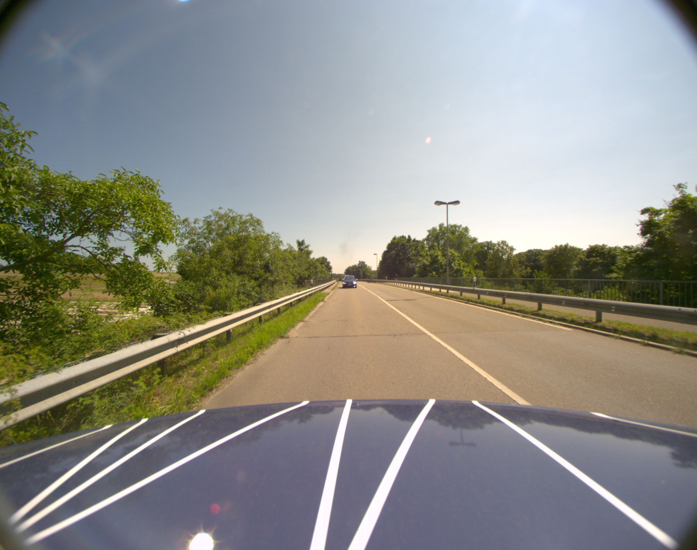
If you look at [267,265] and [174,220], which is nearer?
[174,220]

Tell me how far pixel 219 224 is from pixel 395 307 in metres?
13.1

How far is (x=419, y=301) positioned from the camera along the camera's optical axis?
462 inches

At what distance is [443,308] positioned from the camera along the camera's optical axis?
9.32 metres

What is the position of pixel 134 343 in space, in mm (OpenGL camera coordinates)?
(-2943, -904, -3347)

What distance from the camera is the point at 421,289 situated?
19328 millimetres

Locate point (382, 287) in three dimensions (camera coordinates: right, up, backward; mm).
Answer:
(3057, -933, -22850)

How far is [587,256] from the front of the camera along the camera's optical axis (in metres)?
42.1

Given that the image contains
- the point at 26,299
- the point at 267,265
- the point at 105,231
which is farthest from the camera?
the point at 267,265

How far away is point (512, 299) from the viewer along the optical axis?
10392 mm

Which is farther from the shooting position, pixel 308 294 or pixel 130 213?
pixel 308 294

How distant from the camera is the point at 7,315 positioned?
5.02 meters

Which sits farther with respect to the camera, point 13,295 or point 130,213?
point 13,295

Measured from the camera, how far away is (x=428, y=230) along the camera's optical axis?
248ft

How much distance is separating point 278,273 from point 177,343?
41.1ft

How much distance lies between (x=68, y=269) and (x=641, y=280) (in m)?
18.2

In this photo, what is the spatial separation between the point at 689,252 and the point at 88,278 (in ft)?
59.5

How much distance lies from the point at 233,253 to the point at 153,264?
11.5m

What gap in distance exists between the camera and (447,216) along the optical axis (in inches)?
664

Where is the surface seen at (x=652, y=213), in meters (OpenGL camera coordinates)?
(13.47, 2.88, -10.90)

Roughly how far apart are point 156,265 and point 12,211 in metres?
2.10

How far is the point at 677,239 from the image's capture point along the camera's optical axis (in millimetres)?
9122

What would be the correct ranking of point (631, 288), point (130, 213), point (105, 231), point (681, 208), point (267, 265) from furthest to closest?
point (267, 265) > point (631, 288) > point (681, 208) > point (105, 231) > point (130, 213)
